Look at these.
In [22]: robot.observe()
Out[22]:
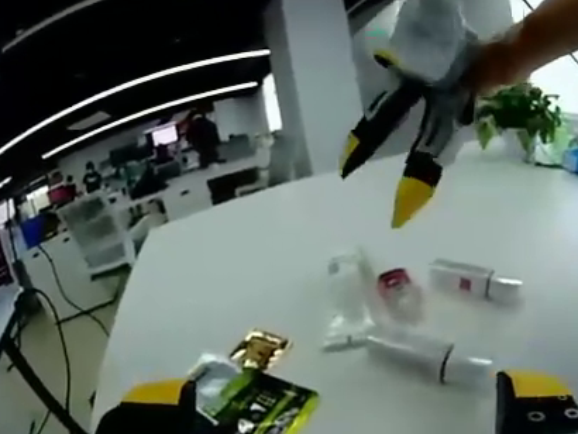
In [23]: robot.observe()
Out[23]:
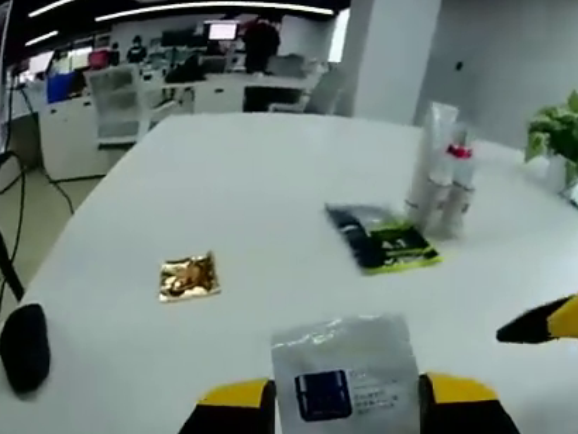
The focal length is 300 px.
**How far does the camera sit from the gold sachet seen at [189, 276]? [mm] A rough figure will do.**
299

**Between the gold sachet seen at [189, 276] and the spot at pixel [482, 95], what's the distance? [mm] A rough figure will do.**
3177

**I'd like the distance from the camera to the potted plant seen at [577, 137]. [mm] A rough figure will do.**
608

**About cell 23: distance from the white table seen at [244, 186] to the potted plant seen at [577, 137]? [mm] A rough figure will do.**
1023

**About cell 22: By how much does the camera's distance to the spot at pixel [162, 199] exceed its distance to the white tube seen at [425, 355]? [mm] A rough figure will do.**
2065

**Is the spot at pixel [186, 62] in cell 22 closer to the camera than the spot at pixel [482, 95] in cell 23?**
No

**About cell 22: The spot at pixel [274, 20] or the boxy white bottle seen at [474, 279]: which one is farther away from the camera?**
spot at pixel [274, 20]

